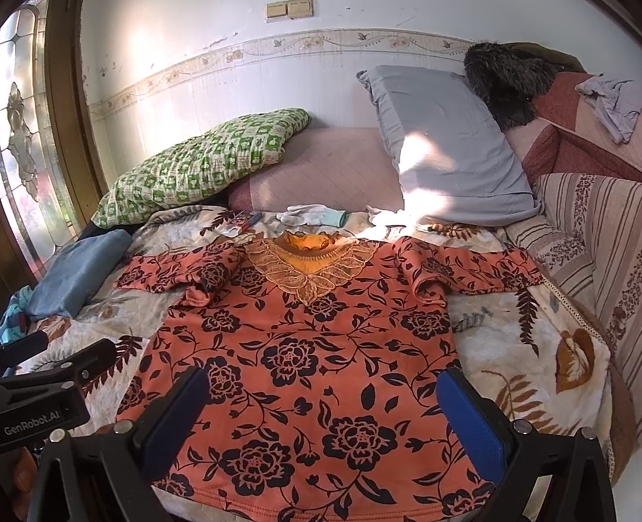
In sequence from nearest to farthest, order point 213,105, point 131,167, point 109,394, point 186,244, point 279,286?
1. point 109,394
2. point 279,286
3. point 186,244
4. point 213,105
5. point 131,167

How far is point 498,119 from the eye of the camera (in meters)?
0.660

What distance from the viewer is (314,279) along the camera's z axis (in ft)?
1.676

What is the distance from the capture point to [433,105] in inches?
24.94

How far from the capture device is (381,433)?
25.9cm

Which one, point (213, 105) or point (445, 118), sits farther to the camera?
point (213, 105)

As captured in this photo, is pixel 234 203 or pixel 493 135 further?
pixel 234 203

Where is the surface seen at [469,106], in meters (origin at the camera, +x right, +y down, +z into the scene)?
(0.439, -0.472, 0.640)

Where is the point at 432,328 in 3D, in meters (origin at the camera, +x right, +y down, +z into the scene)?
(0.165, 0.097, 0.375)

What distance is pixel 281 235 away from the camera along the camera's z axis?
632mm

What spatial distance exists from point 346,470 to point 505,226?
65.7 cm

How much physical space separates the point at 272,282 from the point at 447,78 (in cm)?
82.9

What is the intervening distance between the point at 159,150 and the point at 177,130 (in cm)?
14.8

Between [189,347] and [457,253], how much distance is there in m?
0.540

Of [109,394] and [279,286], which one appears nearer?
[109,394]

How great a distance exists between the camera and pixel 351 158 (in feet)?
2.373

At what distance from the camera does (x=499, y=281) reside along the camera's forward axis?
0.461 metres

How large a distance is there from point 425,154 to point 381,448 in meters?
0.599

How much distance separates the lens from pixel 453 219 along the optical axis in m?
0.575

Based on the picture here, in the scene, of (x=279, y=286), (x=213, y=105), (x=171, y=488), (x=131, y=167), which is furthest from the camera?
(x=131, y=167)

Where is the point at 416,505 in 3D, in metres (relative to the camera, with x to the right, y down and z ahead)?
(0.099, 0.243, 0.181)

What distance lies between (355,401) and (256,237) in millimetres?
474

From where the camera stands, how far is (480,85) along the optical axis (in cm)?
63.2
